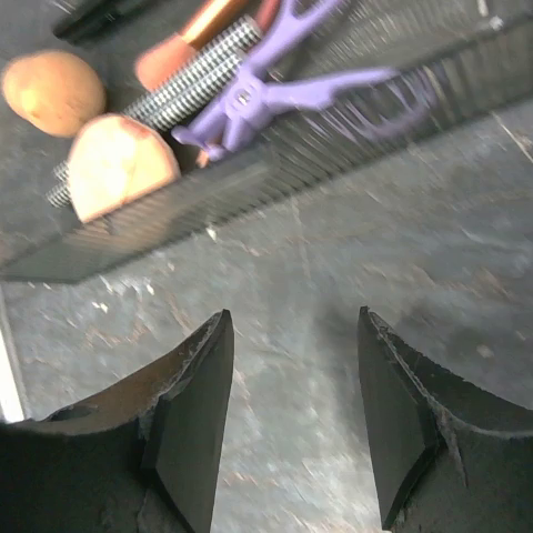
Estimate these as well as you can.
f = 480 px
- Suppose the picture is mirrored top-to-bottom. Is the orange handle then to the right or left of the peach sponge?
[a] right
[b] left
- [a]
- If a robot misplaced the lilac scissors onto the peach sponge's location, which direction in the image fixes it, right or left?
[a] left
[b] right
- [b]
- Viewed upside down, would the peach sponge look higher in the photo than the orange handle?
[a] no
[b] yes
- [b]
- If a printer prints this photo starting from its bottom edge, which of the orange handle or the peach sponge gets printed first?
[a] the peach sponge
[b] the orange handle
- [a]
